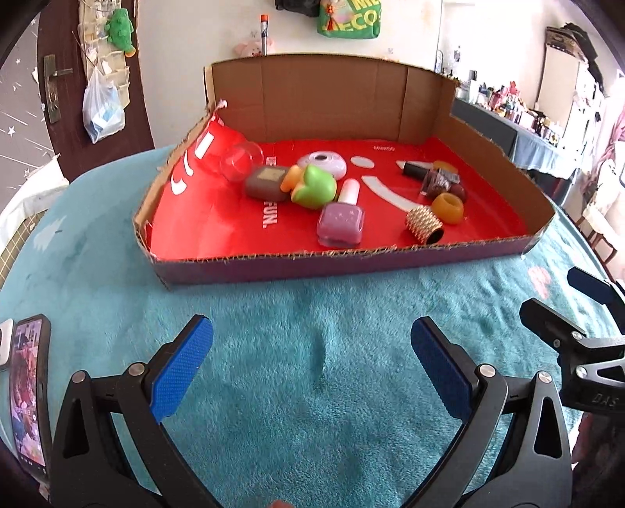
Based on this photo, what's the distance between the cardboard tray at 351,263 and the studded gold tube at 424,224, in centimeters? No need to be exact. 8 cm
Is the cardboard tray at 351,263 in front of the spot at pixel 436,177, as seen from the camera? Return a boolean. True
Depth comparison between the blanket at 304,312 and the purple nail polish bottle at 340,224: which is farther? The purple nail polish bottle
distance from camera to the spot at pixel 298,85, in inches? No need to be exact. 11 in
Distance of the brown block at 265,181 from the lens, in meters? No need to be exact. 0.22 m
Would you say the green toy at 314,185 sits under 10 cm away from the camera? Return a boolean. False
